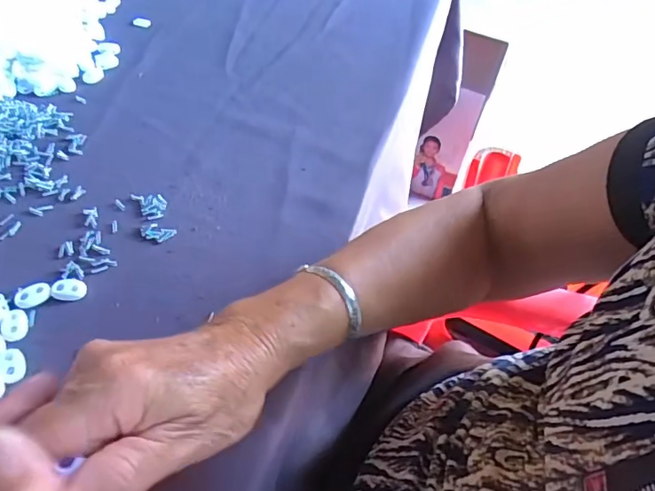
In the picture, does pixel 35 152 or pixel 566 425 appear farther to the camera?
pixel 35 152

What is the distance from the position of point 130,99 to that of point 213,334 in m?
0.345

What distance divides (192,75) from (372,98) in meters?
0.196

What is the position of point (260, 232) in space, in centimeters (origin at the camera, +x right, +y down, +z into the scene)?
(-5.3, -1.0, 40.1)

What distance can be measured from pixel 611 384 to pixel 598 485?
41mm

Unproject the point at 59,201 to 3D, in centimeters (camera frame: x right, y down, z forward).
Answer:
(-21.5, -3.5, 40.7)

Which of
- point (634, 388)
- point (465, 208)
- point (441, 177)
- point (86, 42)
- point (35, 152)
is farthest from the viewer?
point (441, 177)

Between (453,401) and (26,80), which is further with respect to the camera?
(26,80)

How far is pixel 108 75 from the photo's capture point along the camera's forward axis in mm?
525

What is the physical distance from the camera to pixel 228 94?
0.523 metres

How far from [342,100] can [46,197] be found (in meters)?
0.289

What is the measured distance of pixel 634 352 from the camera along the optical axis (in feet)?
0.693

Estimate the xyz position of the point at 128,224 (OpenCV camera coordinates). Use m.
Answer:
(-0.156, -0.016, 0.397)

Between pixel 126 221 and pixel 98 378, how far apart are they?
0.742ft

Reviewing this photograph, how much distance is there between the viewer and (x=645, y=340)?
20.9cm

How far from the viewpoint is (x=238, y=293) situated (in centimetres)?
36.1

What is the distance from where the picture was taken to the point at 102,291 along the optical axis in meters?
0.355

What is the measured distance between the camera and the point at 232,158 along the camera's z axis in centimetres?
45.7

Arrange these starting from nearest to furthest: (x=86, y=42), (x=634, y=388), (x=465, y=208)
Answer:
(x=634, y=388) → (x=465, y=208) → (x=86, y=42)

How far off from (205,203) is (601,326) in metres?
0.300

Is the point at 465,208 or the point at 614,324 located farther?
the point at 465,208

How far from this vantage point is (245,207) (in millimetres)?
417

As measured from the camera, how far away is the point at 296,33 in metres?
0.614
